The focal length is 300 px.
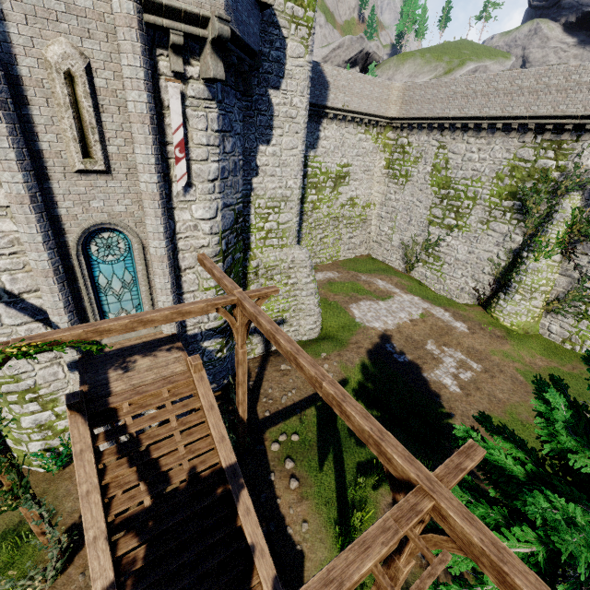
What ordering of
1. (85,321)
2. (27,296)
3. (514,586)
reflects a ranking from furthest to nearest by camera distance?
1. (85,321)
2. (27,296)
3. (514,586)

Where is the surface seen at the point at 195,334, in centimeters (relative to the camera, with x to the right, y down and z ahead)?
(-407, 161, 1212)

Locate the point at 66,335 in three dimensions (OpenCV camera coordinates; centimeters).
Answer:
(-473, 83, 611)

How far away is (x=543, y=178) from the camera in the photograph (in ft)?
63.3

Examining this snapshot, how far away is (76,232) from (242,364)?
19.9 ft

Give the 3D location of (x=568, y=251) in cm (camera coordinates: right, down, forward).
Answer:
(1746, -280, 1884)

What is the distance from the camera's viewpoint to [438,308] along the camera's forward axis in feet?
76.2

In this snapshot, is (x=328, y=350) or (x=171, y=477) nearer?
(x=171, y=477)

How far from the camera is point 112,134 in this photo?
793 cm

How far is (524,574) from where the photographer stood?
10.3 ft

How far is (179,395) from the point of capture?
848 cm

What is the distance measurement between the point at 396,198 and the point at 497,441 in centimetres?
2662

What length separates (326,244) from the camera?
1136 inches

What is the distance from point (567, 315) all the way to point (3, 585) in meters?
29.1

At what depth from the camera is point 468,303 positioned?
2514 cm

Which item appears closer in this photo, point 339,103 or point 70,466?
point 70,466

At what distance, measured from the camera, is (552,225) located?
19109 millimetres

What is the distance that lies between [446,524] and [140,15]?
1145cm

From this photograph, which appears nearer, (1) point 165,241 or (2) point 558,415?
(2) point 558,415

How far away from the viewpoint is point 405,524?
3512mm

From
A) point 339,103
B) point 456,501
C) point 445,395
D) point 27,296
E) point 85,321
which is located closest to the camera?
point 456,501

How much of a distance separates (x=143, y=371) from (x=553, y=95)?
1044 inches

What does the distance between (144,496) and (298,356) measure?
16.8ft
